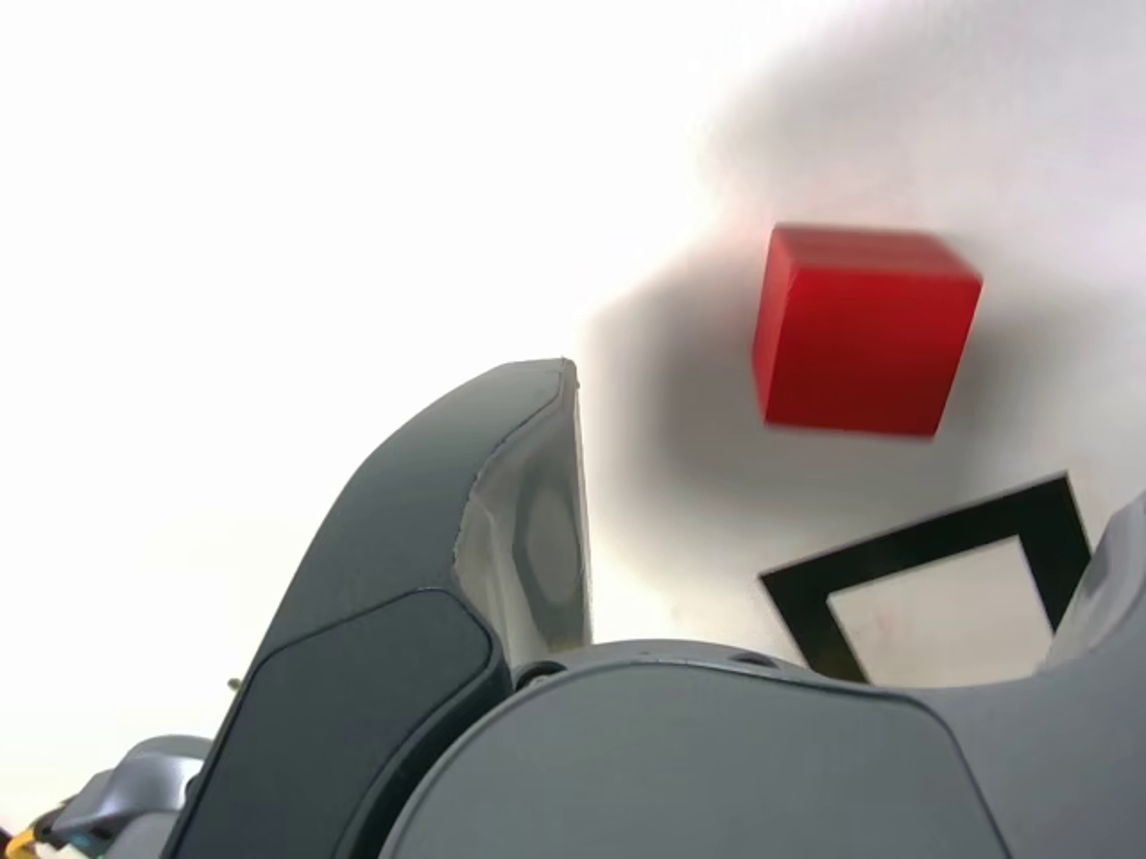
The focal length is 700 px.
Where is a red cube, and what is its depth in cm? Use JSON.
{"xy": [865, 308], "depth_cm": 15.4}
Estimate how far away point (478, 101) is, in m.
0.180
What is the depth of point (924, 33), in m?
0.159
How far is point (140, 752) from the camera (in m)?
0.334
